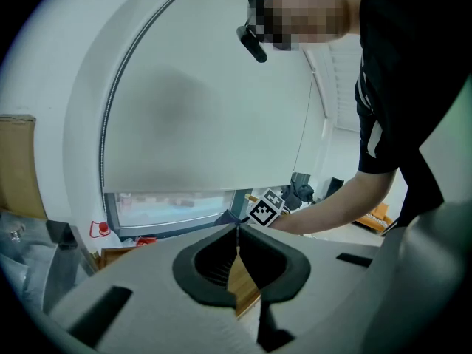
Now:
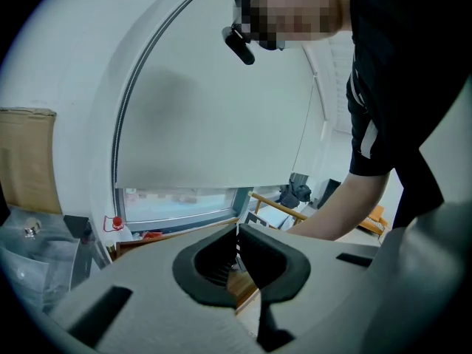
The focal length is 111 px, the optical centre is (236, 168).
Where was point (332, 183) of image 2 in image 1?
[334, 182]
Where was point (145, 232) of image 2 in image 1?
[138, 237]
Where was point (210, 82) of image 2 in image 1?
[199, 78]
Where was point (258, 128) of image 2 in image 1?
[255, 126]
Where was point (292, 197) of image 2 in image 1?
[294, 198]
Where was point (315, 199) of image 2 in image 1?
[318, 198]
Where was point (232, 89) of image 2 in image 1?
[224, 85]
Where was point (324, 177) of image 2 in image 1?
[327, 175]
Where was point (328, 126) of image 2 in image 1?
[328, 123]
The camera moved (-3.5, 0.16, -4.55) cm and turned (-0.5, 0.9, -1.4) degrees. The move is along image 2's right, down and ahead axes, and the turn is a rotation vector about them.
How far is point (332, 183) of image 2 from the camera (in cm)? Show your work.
Match in image 1: (334, 182)
Lens distortion: too large to triangulate
Estimated depth ~ 290.3 cm
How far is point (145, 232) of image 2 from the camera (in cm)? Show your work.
Match in image 1: (138, 237)
Lens distortion: too large to triangulate
Estimated depth ~ 50.4 cm
